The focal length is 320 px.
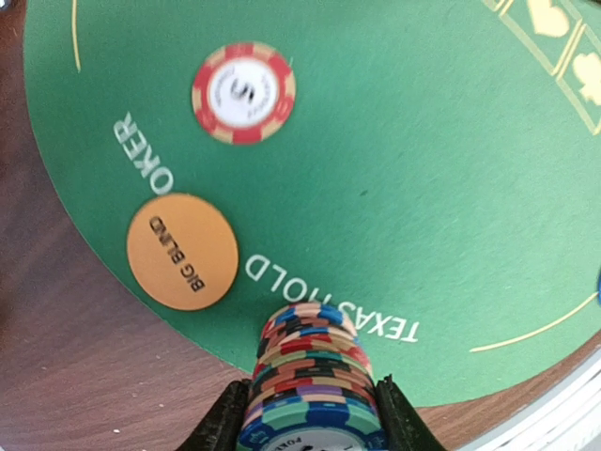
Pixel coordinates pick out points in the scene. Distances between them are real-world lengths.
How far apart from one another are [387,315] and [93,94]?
165 mm

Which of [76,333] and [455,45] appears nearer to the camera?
[455,45]

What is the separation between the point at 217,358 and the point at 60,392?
12.2 centimetres

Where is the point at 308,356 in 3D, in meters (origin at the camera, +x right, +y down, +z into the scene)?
(0.000, 0.034, 0.083)

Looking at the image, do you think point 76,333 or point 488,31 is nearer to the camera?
point 488,31

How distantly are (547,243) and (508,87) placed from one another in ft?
0.27

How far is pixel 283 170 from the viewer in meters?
0.12

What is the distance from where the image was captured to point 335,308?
12.9cm

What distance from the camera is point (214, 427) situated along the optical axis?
2.53 inches

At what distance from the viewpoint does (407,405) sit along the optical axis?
7.3 centimetres

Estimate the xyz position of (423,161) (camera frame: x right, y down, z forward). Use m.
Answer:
(0.047, -0.030, 0.122)

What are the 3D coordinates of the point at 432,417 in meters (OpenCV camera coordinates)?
(0.072, 0.107, 0.154)

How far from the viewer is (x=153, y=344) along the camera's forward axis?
0.14 meters

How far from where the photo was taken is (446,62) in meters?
0.11

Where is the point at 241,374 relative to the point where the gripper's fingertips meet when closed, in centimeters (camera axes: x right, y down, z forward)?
(-3.4, 1.5, 4.6)

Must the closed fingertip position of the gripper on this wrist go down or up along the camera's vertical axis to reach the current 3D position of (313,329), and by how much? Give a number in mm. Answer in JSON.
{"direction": "up", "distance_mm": 18}

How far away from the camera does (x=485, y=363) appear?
14.6 centimetres

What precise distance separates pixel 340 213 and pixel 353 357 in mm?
57

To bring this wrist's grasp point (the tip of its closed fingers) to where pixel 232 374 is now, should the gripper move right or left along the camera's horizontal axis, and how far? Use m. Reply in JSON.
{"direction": "left", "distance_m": 0.038}

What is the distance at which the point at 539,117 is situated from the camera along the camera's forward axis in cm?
12.0

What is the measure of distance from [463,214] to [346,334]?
0.237 feet

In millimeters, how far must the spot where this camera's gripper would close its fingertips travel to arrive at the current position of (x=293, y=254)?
56

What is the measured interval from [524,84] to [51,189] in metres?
0.23

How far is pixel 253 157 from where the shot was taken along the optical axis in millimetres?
118
